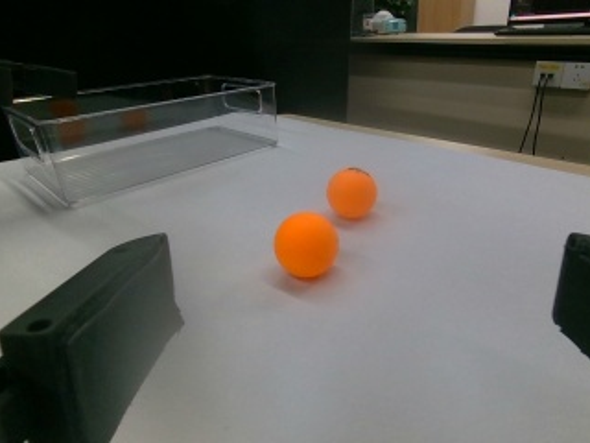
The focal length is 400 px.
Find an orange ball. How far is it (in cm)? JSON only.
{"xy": [306, 237], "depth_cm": 23.0}
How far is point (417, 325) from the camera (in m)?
0.21
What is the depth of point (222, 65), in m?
0.94
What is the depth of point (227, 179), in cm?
41.2
